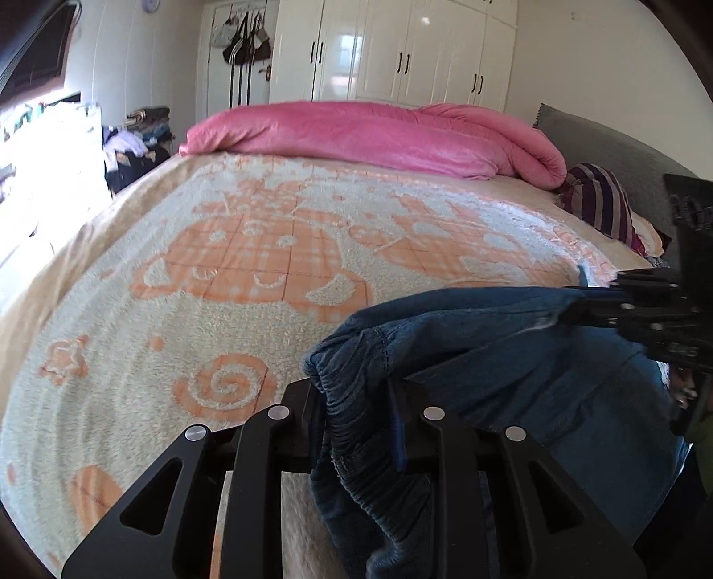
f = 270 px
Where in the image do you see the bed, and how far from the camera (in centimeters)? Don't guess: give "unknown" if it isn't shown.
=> <201, 267>, 26 cm
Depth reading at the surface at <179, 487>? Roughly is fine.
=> Approximately 4 cm
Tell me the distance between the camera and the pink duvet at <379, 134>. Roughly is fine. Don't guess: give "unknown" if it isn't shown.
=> Approximately 68 cm
